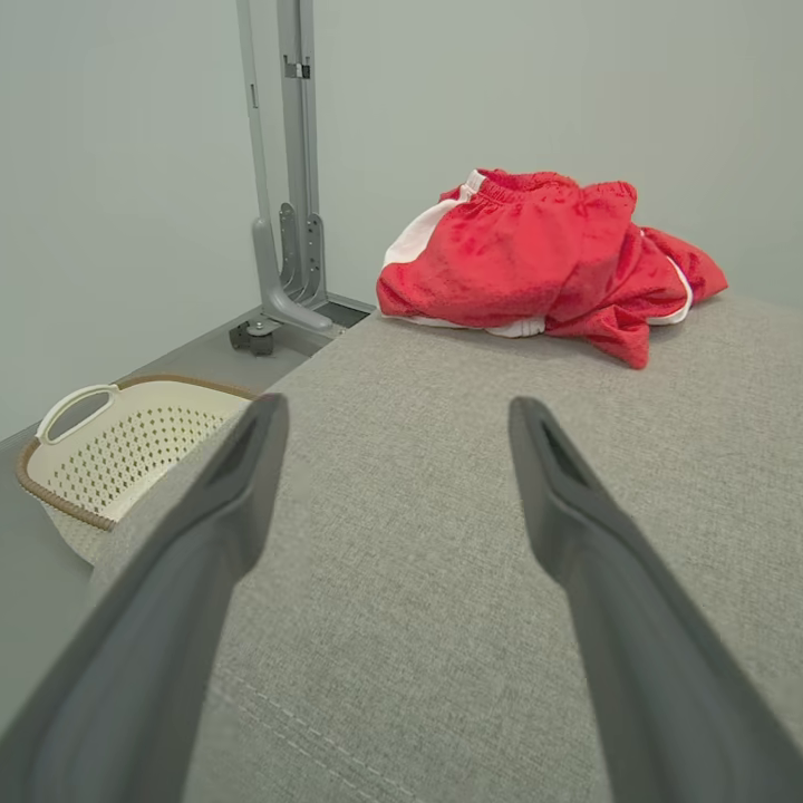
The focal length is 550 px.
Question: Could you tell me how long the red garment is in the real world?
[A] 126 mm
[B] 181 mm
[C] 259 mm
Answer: C

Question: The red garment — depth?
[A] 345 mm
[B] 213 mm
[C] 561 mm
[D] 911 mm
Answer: A

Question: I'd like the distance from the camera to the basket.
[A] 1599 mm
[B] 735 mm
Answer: B

